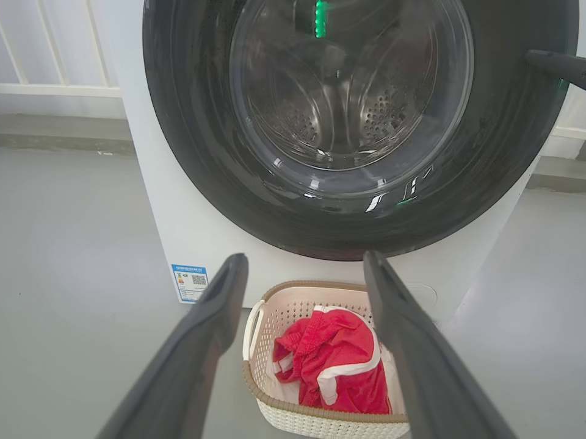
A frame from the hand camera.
is the surface at [563, 421] nearer to camera compared to the surface at [108, 205]
Yep.
Depth estimate for the surface at [276, 325], please. Give it in millimetres. Reply in plain English.
The camera is 580 millimeters from the surface at [276, 325].
Estimate the distance from the camera to the surface at [88, 209]. Give it in millimetres. Reply in plain English.
That's 1043 millimeters.
